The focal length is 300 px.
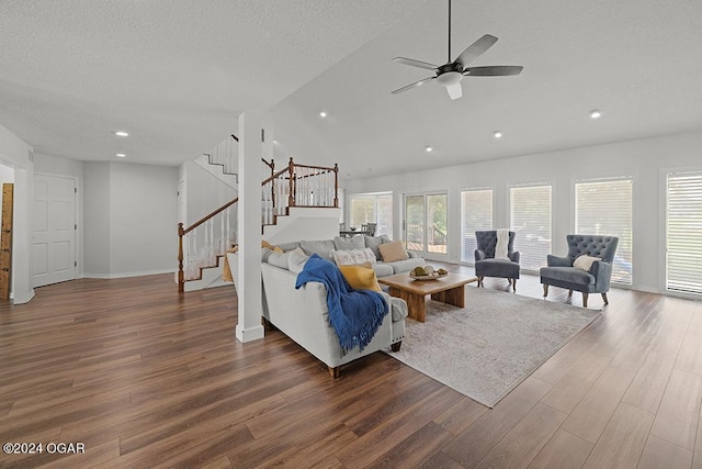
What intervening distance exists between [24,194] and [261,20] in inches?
212

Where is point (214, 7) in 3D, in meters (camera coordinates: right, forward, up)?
(-0.78, 1.71, 1.31)

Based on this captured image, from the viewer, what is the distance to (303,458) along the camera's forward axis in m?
1.69

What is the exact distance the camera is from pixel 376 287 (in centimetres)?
294

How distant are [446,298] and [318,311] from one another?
8.71ft

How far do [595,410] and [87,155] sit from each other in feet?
27.4

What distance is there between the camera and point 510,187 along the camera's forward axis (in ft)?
23.4

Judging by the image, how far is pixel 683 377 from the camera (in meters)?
2.50

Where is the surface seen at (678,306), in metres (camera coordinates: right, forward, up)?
(4.82, 4.39, -1.07)

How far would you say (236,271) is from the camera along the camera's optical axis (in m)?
4.03

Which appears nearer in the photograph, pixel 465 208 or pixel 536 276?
pixel 536 276

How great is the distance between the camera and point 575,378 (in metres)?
2.50

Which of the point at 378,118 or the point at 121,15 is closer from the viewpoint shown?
the point at 121,15

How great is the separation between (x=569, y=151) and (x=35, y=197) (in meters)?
10.5

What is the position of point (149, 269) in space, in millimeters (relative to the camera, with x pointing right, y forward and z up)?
(-4773, 7070, -832)

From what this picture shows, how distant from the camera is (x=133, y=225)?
686 cm

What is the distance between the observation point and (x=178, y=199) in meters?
7.27

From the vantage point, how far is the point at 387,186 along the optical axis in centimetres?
1006

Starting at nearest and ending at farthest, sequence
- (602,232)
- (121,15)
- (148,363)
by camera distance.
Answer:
1. (121,15)
2. (148,363)
3. (602,232)

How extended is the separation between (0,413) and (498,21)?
18.3 feet

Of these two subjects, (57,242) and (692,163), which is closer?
(692,163)

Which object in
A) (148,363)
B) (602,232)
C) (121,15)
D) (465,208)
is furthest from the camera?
(465,208)

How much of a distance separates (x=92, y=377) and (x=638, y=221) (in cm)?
801
